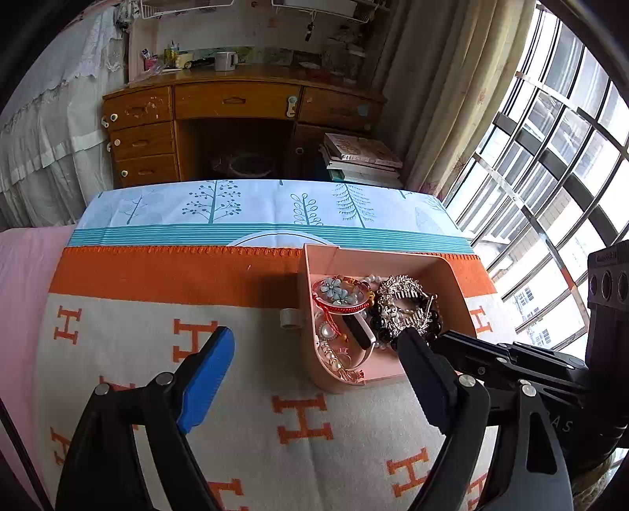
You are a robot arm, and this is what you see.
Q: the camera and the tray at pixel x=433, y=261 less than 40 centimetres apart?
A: yes
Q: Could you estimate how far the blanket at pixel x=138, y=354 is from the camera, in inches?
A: 6.9
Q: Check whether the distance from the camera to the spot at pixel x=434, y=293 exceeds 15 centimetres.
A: yes
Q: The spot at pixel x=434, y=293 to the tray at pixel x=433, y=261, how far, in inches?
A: 1.6
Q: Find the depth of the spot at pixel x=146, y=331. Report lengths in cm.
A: 19.0
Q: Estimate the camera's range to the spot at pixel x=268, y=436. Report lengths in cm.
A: 16.3
